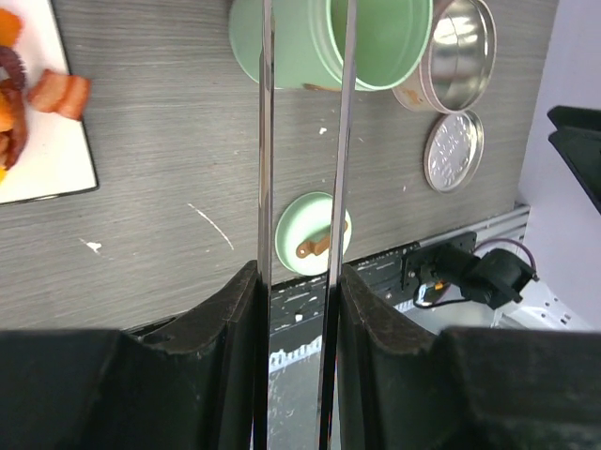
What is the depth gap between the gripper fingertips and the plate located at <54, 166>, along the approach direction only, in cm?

approx. 14.0cm

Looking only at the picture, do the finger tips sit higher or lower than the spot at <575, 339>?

higher

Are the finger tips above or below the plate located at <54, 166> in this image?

below

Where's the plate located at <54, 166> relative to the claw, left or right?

left

